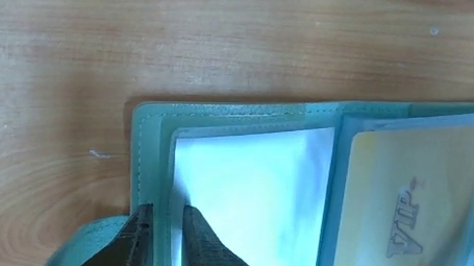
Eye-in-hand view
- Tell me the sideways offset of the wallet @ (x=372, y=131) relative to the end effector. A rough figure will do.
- 0.07 m to the right.
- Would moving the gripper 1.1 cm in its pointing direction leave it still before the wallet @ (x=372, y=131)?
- Yes.
